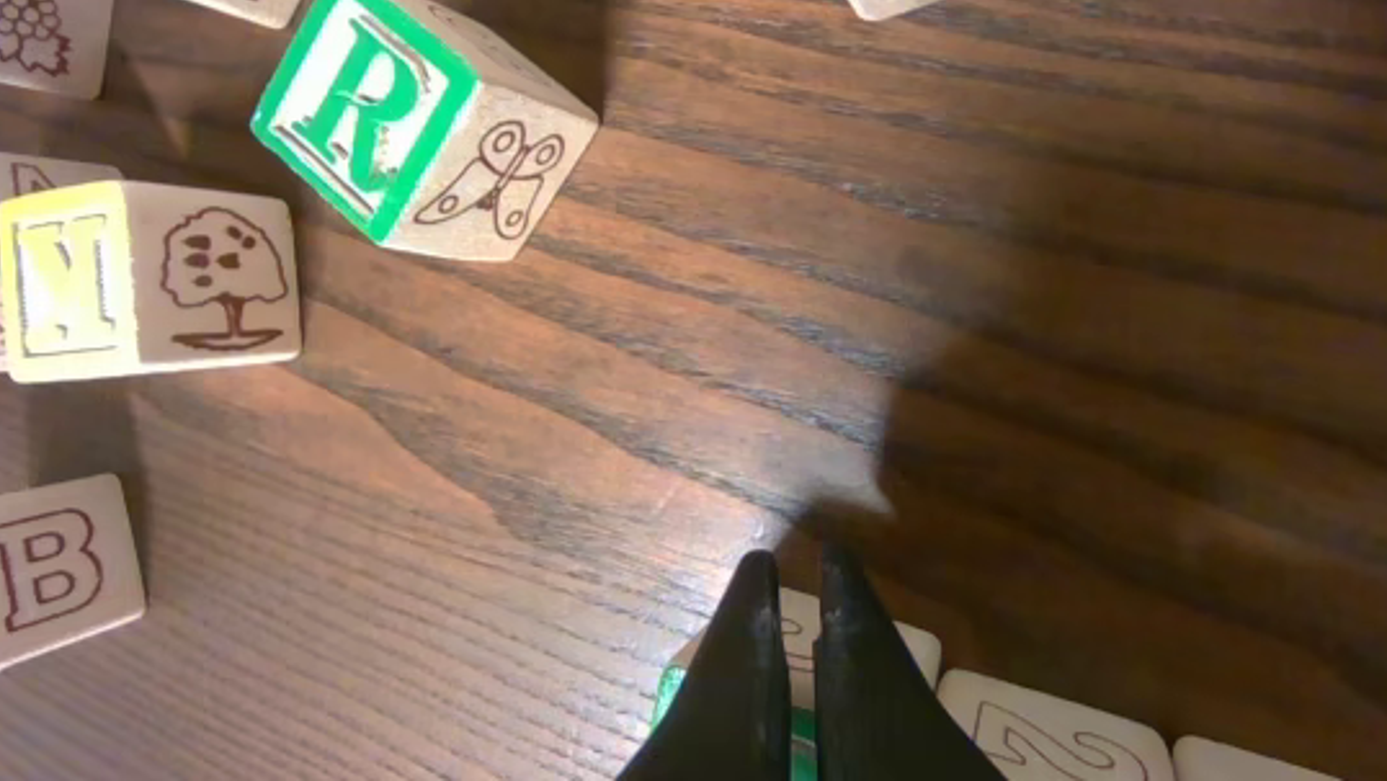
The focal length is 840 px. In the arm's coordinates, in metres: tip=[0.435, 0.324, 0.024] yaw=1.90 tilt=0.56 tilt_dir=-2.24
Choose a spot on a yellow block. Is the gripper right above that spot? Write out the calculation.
Yellow block: at (63, 228)
Spot straight below the gripper: (837, 557)
Offset right in the picture ≈ -0.118 m
Offset up in the picture ≈ 0.049 m
Picture right, in the arm's axes = (cos(yaw), sin(yaw)) = (cos(1.90), sin(1.90)) = (-0.323, 0.946)
Picture up, in the arm's axes = (-sin(yaw), cos(yaw)) = (-0.946, -0.323)
Move = offset right * picture right + offset up * picture up = -0.118 * (-0.323, 0.946) + 0.049 * (-0.946, -0.323) = (-0.008, -0.127) m
Target = tip + move = (0.435, 0.324) + (-0.008, -0.127) = (0.427, 0.197) m
Distance to move = sqrt((-0.008)^2 + (-0.127)^2) = 0.127 m
Lined up (within 0.02 m)? 0.127 >= 0.02, so no
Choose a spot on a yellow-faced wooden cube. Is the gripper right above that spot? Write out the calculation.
Yellow-faced wooden cube: at (148, 266)
Spot straight below the gripper: (837, 557)
Offset right in the picture ≈ -0.103 m
Offset up in the picture ≈ 0.043 m
Picture right, in the arm's axes = (cos(yaw), sin(yaw)) = (cos(1.90), sin(1.90)) = (-0.323, 0.946)
Picture up, in the arm's axes = (-sin(yaw), cos(yaw)) = (-0.946, -0.323)
Move = offset right * picture right + offset up * picture up = -0.103 * (-0.323, 0.946) + 0.043 * (-0.946, -0.323) = (-0.007, -0.111) m
Target = tip + move = (0.435, 0.324) + (-0.007, -0.111) = (0.428, 0.213) m
Distance to move = sqrt((-0.007)^2 + (-0.111)^2) = 0.111 m
Lined up (within 0.02 m)? 0.111 >= 0.02, so no
